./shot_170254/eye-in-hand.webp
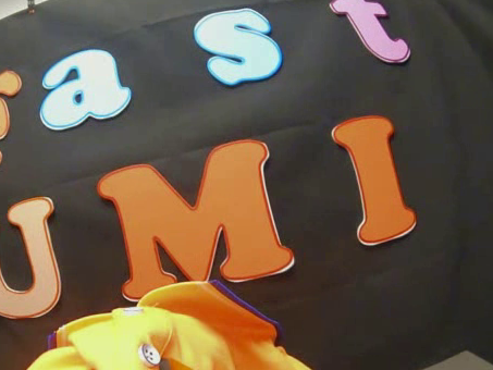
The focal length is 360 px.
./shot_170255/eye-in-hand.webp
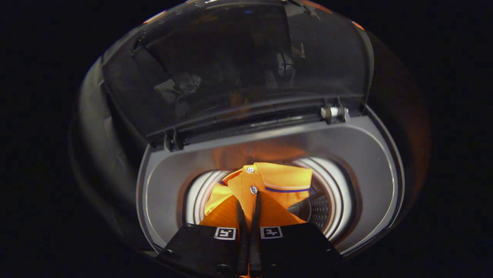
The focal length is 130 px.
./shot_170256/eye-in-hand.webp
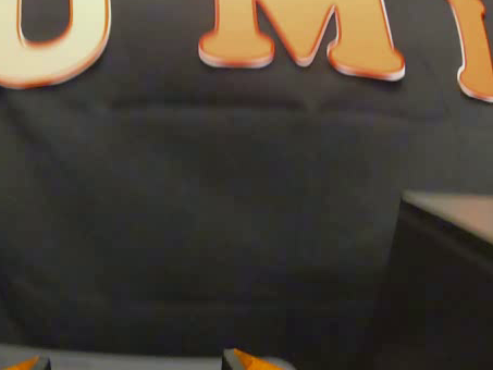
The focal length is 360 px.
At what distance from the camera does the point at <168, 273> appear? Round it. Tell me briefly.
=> About 63 cm from the camera.
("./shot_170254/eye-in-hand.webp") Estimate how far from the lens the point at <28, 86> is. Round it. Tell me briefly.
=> 82 cm or so.
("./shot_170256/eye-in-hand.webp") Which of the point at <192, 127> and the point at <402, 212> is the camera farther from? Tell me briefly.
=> The point at <192, 127>, I'd say.
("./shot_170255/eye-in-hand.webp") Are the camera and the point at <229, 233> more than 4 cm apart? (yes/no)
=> Yes.
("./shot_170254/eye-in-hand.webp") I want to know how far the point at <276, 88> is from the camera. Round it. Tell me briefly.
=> Roughly 82 cm from the viewpoint.
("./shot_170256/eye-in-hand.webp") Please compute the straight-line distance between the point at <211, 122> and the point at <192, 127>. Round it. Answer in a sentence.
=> I get 3 cm.
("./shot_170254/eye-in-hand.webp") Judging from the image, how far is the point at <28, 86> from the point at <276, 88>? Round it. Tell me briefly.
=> Roughly 66 cm in a straight line.
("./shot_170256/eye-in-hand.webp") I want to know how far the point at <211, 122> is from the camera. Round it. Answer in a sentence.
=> The point at <211, 122> sits about 58 cm away.
